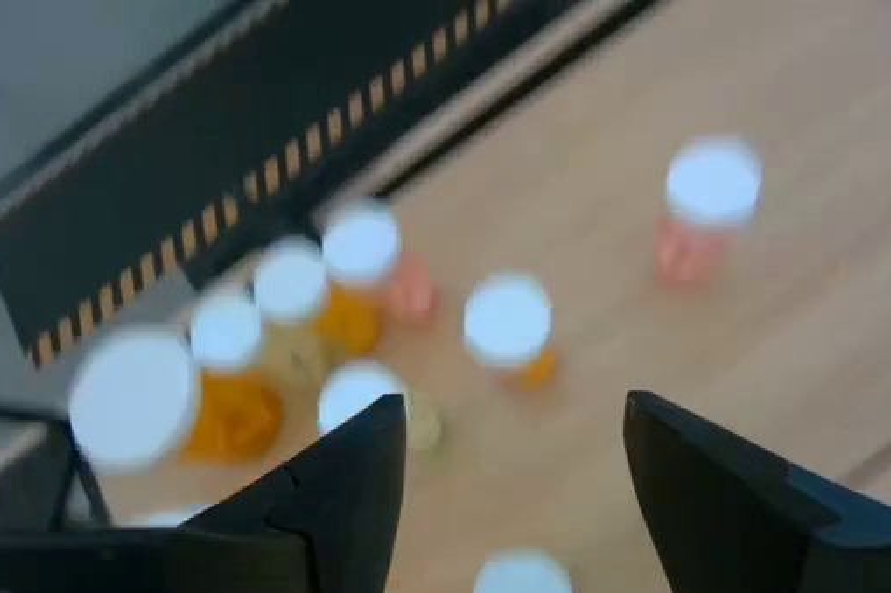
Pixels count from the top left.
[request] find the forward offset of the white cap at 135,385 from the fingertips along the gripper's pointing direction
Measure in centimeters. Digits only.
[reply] 6.7
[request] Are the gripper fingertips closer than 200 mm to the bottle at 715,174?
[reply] Yep.
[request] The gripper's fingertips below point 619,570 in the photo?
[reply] Nope.
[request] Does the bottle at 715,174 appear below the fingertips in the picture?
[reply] Nope.
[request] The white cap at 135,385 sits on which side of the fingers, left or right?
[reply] left
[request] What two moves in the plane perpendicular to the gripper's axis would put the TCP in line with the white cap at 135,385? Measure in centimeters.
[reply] left 11.6 and down 2.7
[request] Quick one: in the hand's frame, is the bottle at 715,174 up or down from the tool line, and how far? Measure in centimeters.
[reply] up 3.9
